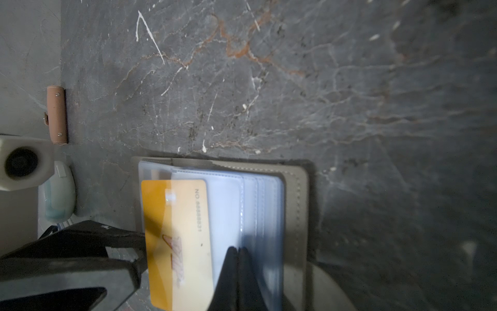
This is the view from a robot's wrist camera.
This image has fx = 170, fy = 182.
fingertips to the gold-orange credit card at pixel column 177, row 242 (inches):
2
